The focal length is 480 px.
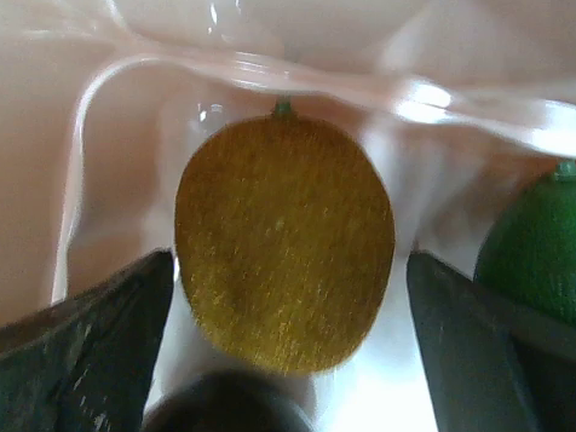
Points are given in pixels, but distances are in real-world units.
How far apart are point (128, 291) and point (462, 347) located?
77 millimetres

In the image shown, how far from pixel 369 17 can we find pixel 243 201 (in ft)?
0.221

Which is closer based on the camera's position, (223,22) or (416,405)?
(223,22)

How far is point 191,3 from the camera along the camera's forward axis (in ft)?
0.474

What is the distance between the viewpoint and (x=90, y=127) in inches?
6.13

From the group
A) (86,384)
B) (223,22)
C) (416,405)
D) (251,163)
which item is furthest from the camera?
(416,405)

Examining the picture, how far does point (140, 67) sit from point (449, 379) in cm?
12.6

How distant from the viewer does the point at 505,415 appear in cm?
8.3

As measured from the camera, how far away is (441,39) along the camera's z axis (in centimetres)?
13.4

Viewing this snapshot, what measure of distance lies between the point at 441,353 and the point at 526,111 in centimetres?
7.1

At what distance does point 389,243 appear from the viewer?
131 millimetres

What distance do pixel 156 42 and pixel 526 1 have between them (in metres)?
0.111

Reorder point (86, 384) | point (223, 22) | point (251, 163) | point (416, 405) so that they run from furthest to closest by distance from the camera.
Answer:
point (416, 405)
point (223, 22)
point (251, 163)
point (86, 384)

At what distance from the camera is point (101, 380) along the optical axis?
97 millimetres

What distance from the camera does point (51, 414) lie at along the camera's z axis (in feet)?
0.255

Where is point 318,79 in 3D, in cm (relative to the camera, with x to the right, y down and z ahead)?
(0.9, -4.1, 13.9)

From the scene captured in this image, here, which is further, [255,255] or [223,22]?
[223,22]

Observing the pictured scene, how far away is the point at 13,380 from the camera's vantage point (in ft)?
0.221

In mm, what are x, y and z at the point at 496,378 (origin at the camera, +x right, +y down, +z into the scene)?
(38, 29, 86)

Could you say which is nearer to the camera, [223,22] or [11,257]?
[223,22]

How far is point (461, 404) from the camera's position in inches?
4.10

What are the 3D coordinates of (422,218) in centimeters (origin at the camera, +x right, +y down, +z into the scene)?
(4.3, 0.1, 14.9)

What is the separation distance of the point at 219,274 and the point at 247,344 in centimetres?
2.1
